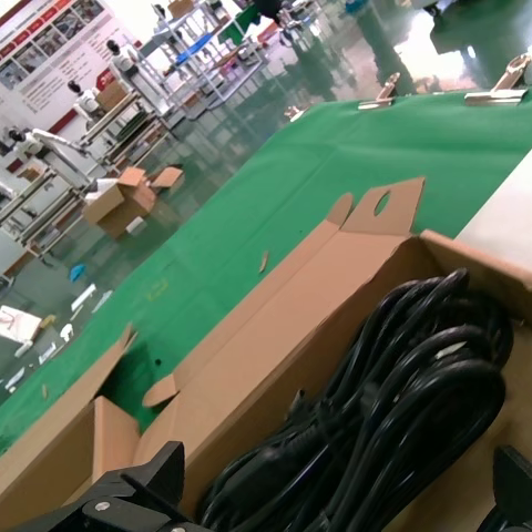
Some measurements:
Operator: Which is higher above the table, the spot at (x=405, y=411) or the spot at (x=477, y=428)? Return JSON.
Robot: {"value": "spot at (x=405, y=411)"}
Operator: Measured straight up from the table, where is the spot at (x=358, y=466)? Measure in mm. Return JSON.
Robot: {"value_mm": 72}
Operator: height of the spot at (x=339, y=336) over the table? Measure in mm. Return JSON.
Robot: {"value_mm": 36}
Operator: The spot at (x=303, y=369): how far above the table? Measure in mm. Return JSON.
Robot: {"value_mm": 37}
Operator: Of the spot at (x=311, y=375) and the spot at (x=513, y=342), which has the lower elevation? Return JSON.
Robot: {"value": "spot at (x=513, y=342)"}
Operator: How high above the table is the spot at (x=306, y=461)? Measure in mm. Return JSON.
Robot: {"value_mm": 47}
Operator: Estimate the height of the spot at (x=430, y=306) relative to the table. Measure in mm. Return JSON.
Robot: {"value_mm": 69}
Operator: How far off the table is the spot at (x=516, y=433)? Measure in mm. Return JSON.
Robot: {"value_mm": 0}
